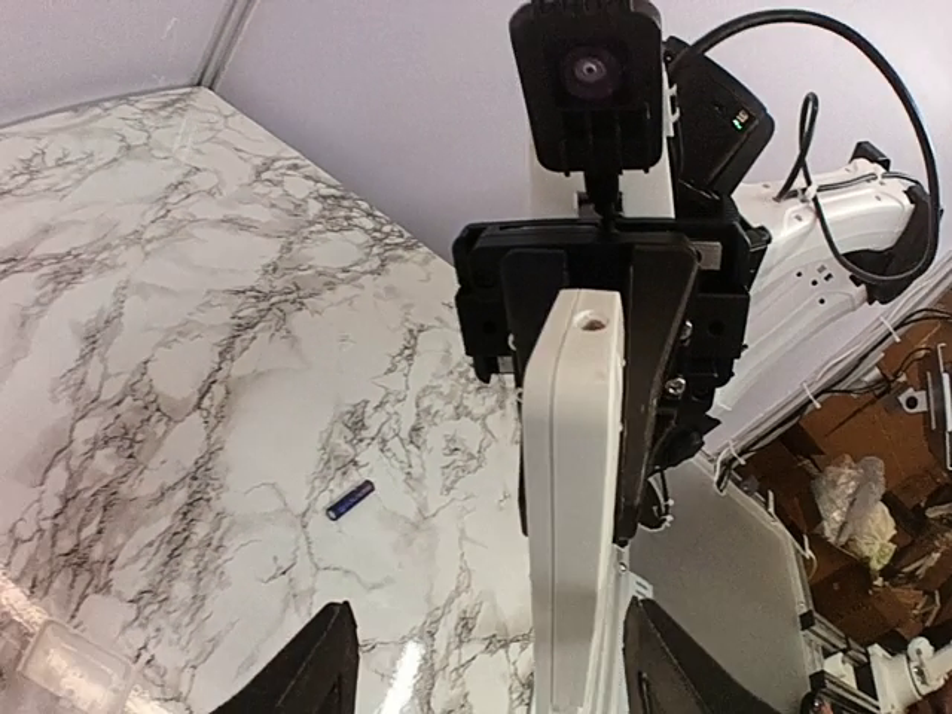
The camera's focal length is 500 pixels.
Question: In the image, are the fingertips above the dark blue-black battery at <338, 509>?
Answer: No.

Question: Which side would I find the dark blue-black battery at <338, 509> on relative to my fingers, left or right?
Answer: Left.

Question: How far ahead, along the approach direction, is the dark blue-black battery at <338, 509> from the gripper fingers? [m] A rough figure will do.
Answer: 0.19 m.

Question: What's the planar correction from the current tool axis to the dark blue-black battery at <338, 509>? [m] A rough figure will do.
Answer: Left: 0.10 m, down: 0.13 m.

